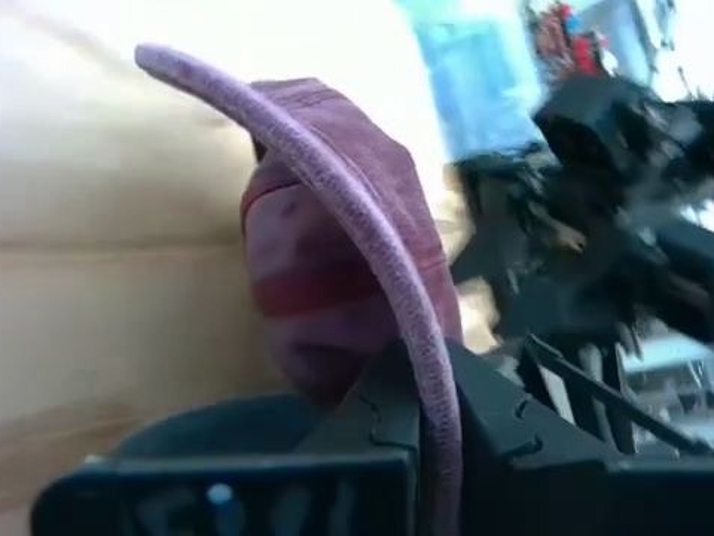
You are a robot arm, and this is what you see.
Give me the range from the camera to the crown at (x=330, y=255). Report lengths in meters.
0.115 meters.

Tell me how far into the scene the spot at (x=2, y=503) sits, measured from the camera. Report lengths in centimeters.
15.7 centimeters.

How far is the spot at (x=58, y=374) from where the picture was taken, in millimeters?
181 millimeters.

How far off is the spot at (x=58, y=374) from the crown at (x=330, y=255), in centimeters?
12.9 centimeters.

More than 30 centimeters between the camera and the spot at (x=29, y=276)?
Nope.

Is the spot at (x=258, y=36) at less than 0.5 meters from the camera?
Yep.

